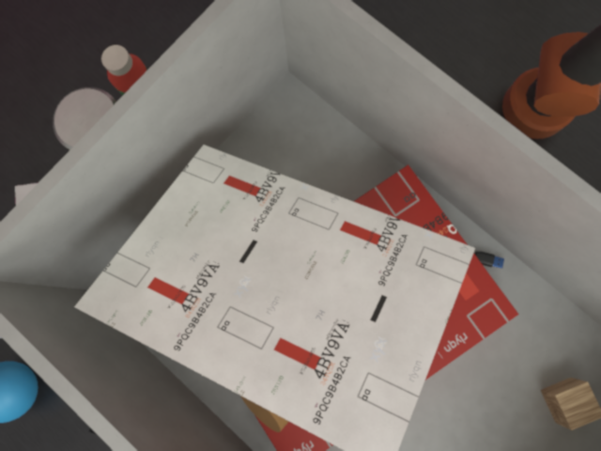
### Which is further off, the spot at x=204, y=378 or the spot at x=289, y=287?
The spot at x=204, y=378.

### Estimate how far from the lens the block seen at x=572, y=403 is.
About 55.2 centimeters.

### Please determine whether the spot at x=377, y=103 is closer to the camera than the spot at x=306, y=74.
Yes.

### Of the two, the spot at x=299, y=238 and the USB stick seen at x=489, y=259, which is closest to the camera?
The spot at x=299, y=238.

### Depth of the spot at x=579, y=97 from the viewer?
About 53.3 centimeters.

